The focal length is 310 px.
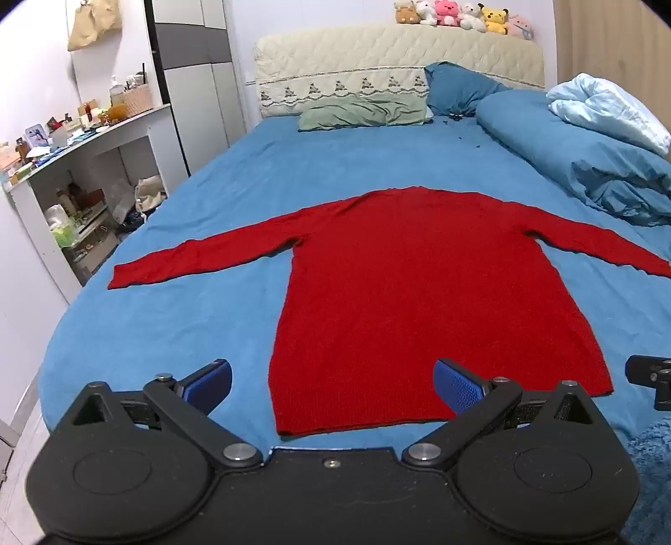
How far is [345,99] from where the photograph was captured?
1.375m

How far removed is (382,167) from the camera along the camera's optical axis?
847mm

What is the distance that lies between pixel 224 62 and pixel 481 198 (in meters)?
1.654

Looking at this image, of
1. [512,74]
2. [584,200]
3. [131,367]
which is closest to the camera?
[131,367]

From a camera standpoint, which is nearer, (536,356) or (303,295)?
(536,356)

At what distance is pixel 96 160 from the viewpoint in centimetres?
95.0

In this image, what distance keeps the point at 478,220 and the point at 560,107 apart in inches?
24.97

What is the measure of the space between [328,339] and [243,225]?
0.385 meters

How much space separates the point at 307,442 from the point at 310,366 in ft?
0.300

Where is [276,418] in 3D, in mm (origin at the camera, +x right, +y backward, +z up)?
(-56, -297, -131)

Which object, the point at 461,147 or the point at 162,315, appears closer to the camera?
the point at 162,315

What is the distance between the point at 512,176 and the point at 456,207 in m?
0.304

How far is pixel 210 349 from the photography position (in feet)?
1.271

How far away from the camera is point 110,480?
0.043 meters

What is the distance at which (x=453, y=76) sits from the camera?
1309 millimetres

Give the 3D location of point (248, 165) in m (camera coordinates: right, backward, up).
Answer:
(-0.283, -0.992, 0.432)

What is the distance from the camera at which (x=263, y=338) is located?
15.63 inches

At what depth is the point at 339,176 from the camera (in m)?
0.816

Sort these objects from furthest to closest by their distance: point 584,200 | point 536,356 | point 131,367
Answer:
point 584,200
point 131,367
point 536,356

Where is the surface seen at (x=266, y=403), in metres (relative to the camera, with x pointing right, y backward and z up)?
(-0.070, -0.320, -0.123)

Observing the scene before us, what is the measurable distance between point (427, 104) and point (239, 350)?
1628 millimetres

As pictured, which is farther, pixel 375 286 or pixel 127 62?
pixel 127 62

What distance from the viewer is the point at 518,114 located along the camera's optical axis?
840 mm
